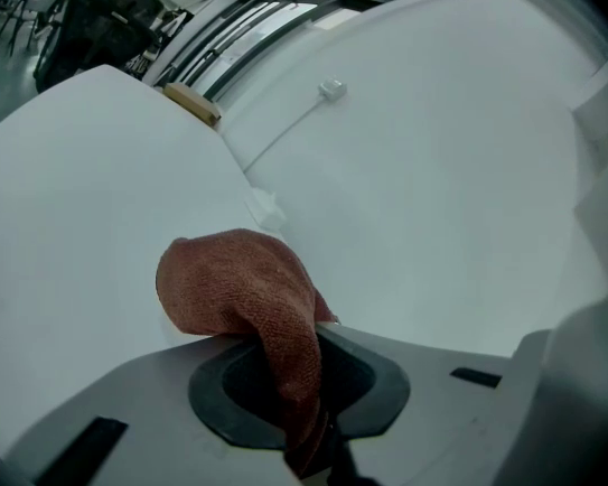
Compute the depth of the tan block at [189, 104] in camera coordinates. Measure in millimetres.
I'd say 546 millimetres.
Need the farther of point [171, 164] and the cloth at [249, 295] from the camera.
Point [171, 164], I'd say.
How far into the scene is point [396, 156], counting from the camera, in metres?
Around 0.502 metres.
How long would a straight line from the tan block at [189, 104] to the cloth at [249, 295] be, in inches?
Straight line: 37.5 inches.
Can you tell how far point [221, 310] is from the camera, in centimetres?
It's roughly 7.8 centimetres from the lens.
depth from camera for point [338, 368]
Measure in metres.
That's 0.074 metres.
